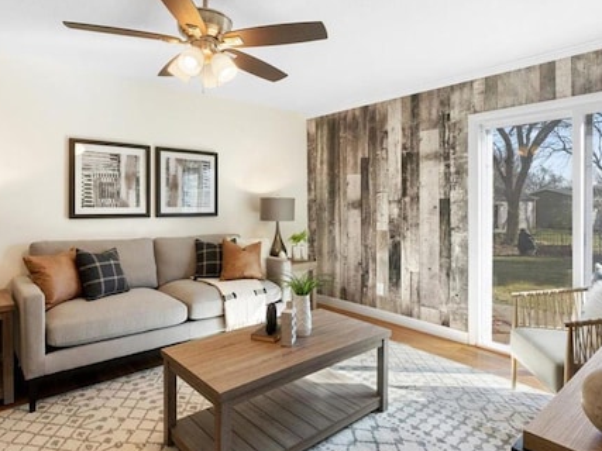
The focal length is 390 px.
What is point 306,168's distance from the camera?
516cm

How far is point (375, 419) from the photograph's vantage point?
2393 millimetres

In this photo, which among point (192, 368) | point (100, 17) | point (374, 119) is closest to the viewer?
point (192, 368)

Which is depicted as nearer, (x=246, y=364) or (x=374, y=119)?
(x=246, y=364)

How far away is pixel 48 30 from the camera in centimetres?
250

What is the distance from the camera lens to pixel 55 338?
7.91 feet

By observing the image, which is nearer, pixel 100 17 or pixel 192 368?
pixel 192 368

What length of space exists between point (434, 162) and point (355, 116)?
3.77ft

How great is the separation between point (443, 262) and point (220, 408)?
109 inches

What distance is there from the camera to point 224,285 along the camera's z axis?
3427mm

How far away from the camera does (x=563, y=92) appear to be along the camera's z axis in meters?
3.04

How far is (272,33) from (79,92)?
2.23 metres

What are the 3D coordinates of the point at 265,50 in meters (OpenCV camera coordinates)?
(-0.27, -1.35, 2.90)

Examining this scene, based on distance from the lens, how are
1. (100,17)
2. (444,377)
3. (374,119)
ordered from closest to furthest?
1. (100,17)
2. (444,377)
3. (374,119)

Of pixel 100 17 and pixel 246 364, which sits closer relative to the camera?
pixel 246 364

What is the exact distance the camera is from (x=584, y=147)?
3.02 meters

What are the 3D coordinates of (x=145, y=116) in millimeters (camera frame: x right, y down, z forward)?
(-1520, -1071, 3672)

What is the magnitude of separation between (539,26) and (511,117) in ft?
2.87

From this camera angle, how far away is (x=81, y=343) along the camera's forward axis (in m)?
2.52

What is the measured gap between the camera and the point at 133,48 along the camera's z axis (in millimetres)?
2842

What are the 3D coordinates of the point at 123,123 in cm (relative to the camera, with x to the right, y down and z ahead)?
(-168, -97, 353)

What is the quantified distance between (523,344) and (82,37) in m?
3.59

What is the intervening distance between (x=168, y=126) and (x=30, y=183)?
4.42 feet
